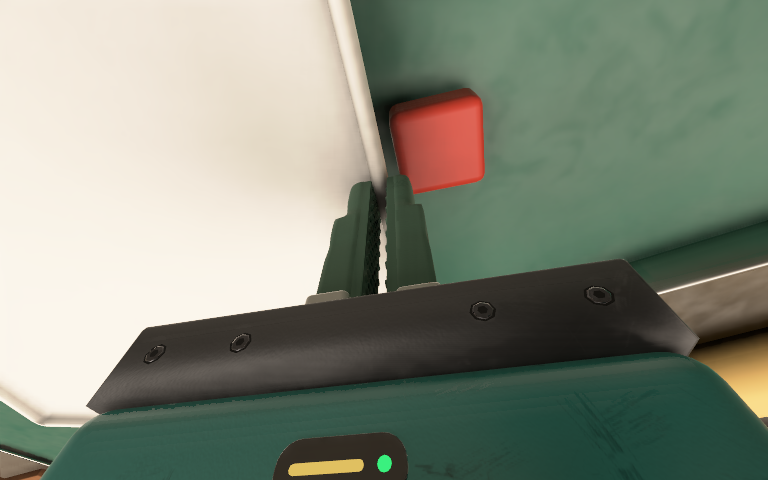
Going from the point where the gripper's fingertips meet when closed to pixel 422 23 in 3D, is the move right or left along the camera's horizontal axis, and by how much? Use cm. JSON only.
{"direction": "right", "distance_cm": 2.0}

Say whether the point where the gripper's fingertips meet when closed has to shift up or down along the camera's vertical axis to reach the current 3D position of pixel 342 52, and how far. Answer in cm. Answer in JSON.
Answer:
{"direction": "up", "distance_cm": 4.8}

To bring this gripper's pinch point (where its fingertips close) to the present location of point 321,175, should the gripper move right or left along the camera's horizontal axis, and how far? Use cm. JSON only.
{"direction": "left", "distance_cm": 3.1}

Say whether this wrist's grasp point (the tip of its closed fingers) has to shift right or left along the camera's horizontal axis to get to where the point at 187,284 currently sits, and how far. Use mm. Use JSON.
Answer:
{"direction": "left", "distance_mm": 134}

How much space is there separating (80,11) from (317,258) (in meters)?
0.15

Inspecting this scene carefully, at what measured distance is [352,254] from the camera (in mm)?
102

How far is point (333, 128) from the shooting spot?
5.58 inches

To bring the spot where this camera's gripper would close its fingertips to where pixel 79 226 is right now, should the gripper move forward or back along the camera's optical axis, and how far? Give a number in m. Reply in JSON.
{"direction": "forward", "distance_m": 0.043}

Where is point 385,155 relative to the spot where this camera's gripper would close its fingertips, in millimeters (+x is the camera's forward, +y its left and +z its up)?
(50, -1, 34)

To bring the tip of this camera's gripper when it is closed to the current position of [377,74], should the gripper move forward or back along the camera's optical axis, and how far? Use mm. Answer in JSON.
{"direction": "forward", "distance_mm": 22}

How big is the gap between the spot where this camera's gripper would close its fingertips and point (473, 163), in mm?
60

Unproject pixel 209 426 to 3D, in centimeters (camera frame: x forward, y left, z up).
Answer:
(5.2, 2.9, -3.1)

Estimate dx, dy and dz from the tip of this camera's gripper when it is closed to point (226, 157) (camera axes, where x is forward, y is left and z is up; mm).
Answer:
(5, 79, 20)

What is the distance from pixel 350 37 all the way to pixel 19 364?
1.452 ft

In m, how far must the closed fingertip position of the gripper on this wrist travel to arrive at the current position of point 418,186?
0.04

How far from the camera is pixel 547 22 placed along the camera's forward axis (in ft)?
0.52

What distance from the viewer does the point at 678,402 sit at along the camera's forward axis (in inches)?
1.59

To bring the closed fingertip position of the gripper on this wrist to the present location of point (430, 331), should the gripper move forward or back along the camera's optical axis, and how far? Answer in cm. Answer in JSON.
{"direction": "back", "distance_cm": 9.3}

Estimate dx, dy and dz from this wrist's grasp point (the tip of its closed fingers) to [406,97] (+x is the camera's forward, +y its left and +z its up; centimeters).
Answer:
(2.9, -1.3, 6.2)
